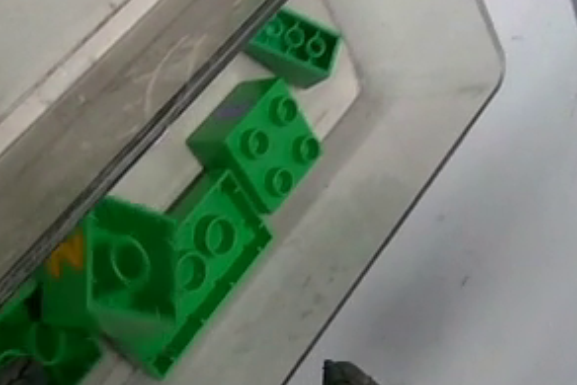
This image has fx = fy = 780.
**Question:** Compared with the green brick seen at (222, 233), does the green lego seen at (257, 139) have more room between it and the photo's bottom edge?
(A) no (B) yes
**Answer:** (B)

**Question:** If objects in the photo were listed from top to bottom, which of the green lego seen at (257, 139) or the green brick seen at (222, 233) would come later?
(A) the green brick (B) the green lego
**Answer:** (A)

